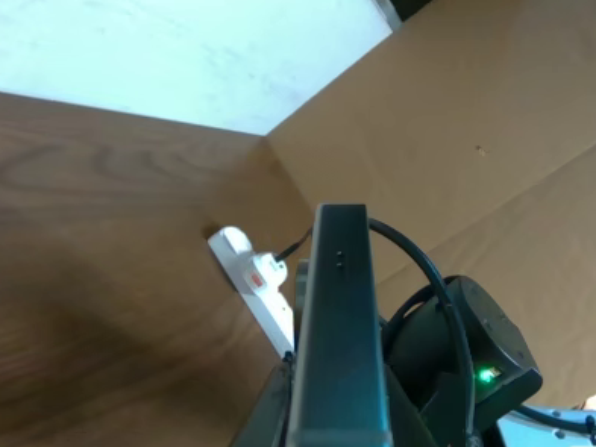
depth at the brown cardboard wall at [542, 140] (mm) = 877
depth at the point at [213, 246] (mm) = 691
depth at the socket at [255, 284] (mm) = 661
